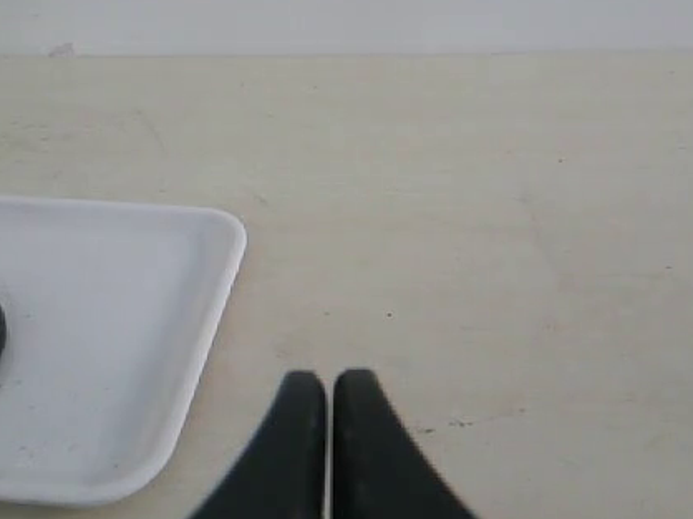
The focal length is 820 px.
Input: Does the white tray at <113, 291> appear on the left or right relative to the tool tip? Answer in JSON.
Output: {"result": "left"}
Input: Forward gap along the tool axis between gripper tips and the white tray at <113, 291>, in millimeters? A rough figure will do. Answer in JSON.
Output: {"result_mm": 279}
